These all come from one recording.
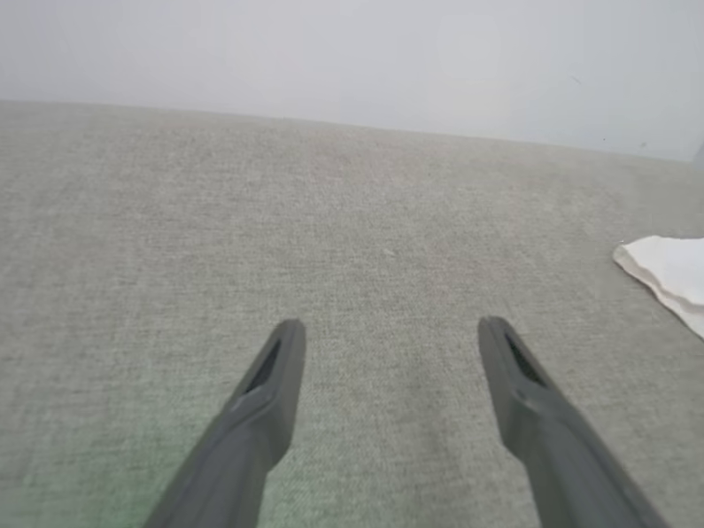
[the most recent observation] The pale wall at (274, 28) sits 38.1 cm from the camera.
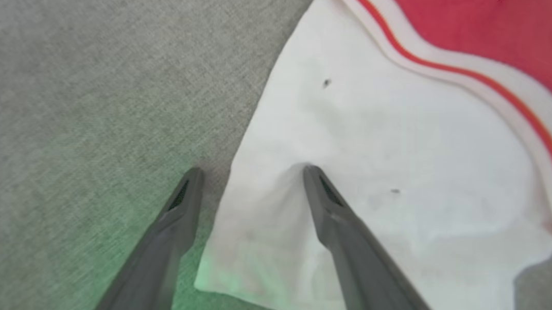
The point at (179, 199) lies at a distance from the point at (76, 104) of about 6.9 cm.
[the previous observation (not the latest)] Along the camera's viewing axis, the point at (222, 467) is 6.9 cm out.
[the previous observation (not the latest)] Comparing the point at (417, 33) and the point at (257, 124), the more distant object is the point at (417, 33).
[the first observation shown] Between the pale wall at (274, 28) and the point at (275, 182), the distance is 23.1 cm.
